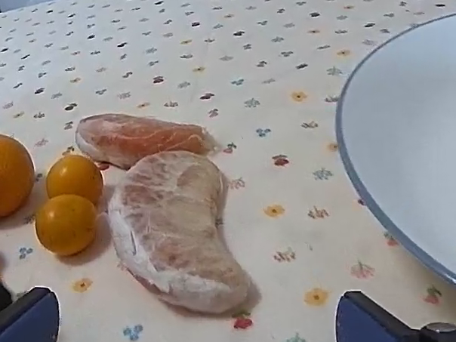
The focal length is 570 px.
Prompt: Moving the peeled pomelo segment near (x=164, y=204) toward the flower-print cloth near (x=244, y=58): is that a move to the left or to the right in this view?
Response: right

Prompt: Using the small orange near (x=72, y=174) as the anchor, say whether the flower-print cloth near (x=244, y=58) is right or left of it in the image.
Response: right

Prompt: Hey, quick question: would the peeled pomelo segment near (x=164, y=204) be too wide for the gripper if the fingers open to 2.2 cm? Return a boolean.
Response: true

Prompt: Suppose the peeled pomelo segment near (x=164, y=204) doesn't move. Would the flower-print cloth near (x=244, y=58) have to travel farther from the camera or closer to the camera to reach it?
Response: closer

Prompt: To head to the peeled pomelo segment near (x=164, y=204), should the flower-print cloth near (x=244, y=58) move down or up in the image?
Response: down

